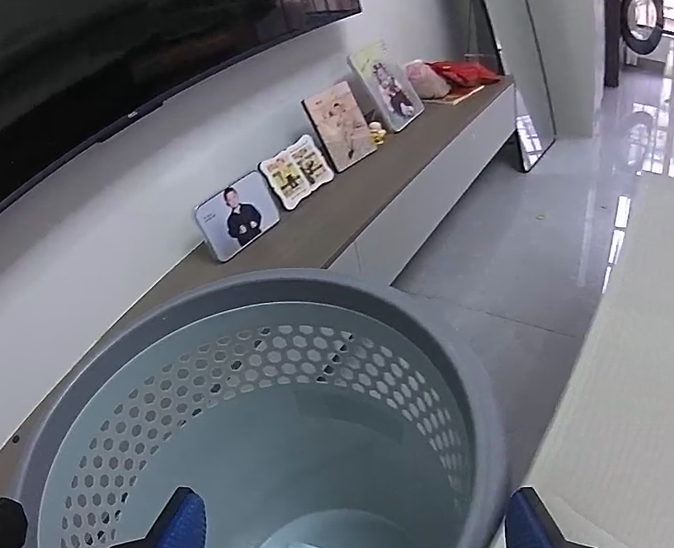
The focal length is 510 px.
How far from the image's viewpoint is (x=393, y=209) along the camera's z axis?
1.087 metres

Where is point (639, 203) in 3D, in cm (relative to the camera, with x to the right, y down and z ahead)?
(19.0, -5.4, 28.1)

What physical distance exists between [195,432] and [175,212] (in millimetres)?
710

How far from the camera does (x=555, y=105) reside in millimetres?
2059

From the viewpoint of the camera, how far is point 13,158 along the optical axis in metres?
0.612

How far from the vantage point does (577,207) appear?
1.620m

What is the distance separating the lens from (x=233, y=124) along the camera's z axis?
3.492 ft

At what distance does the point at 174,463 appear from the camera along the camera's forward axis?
1.123ft

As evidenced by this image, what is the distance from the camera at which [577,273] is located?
1.347 meters

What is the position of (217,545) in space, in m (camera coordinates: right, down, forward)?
(-0.108, 0.232, 0.388)

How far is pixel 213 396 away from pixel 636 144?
7.510 ft

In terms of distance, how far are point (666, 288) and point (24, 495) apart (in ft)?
1.183

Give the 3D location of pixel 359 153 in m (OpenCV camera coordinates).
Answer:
(0.052, -0.299, 1.225)

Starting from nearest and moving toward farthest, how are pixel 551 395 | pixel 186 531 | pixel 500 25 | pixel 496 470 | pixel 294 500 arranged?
pixel 186 531 → pixel 496 470 → pixel 294 500 → pixel 551 395 → pixel 500 25

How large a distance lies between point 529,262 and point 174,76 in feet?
3.528

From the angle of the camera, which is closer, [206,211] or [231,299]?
[231,299]

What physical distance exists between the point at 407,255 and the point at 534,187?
840mm

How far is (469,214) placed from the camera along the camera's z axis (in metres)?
1.657

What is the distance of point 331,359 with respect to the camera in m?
0.333

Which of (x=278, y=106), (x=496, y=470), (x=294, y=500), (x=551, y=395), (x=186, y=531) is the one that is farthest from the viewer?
(x=278, y=106)

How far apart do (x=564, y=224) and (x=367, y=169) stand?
75.6cm

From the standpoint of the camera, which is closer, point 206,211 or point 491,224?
point 206,211

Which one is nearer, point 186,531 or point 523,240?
point 186,531
